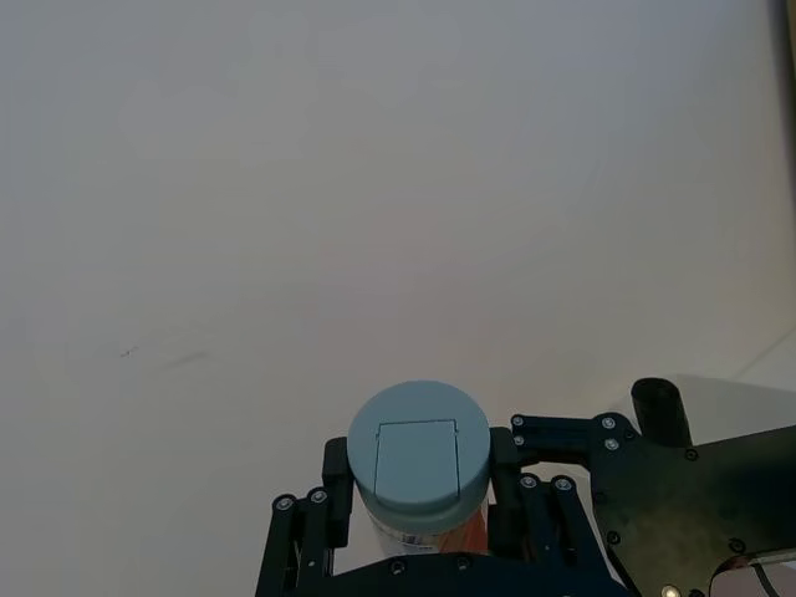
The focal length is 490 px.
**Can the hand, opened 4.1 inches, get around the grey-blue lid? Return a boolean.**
True

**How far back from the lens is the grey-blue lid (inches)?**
6.9

